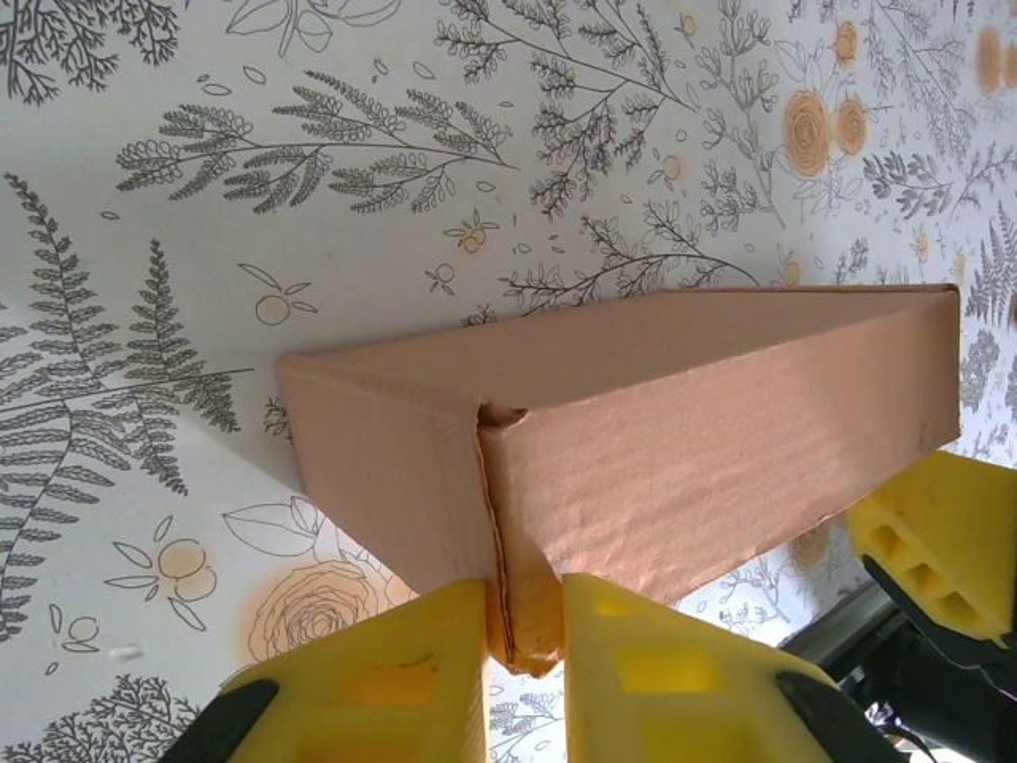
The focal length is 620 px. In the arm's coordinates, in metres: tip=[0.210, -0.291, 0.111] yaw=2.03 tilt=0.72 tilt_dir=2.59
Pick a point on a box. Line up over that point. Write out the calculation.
Box: pixel (715, 429)
Where the gripper would land: (525, 609)
Error right in the picture ≈ 0.039 m
Error up in the picture ≈ 0.024 m
Picture right, in the arm's axes = (cos(yaw), sin(yaw)) = (cos(2.03), sin(2.03)) = (-0.443, 0.896)
Picture up, in the arm's axes = (-sin(yaw), cos(yaw)) = (-0.896, -0.443)
Move = error right × picture right + error up × picture up = 0.039 × (-0.443, 0.896) + 0.024 × (-0.896, -0.443) = (-0.039, 0.024) m
New position = tip + move = (0.210, -0.291) + (-0.039, 0.024) = (0.171, -0.267) m
Distance to move = √((-0.039)² + 0.024²) = 0.046 m
Lined up to begin with (within 0.02 m)? 0.046 ≥ 0.02, so no
